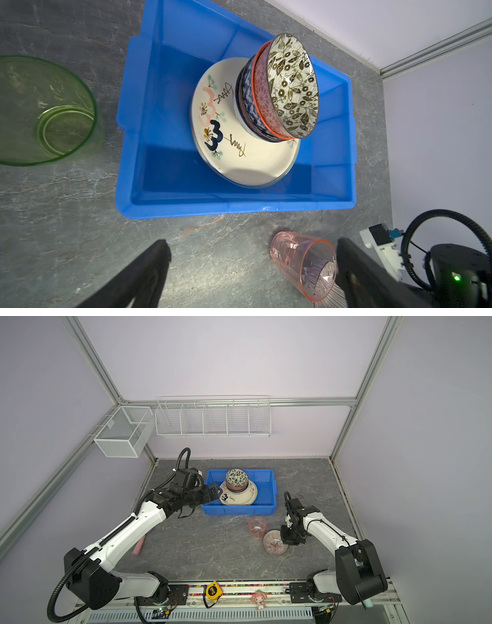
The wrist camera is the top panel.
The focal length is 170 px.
Estimate, in the real 3D scene, the distance from the blue plastic bin at pixel (187, 208) to the spot at pixel (430, 47).
Answer: 838 mm
Can you tell me whether the spot at pixel (388, 290) or the spot at pixel (45, 178) is closer to the camera?
Answer: the spot at pixel (388, 290)
distance camera the blue plastic bin at pixel (187, 208)
Answer: 180 mm
